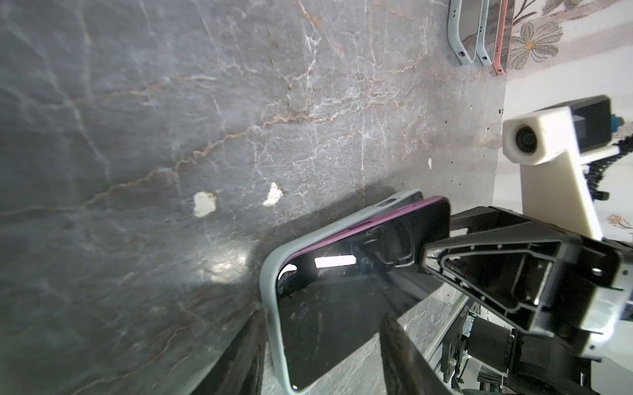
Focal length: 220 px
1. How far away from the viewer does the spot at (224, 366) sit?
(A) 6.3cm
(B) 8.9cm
(A)
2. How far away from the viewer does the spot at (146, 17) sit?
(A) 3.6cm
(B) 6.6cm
(B)
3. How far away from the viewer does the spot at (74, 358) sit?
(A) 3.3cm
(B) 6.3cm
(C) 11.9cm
(B)
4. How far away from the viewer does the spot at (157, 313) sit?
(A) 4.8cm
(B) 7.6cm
(B)
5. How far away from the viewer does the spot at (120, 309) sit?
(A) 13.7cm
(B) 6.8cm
(B)
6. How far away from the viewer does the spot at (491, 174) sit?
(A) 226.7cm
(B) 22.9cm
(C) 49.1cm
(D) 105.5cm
(C)
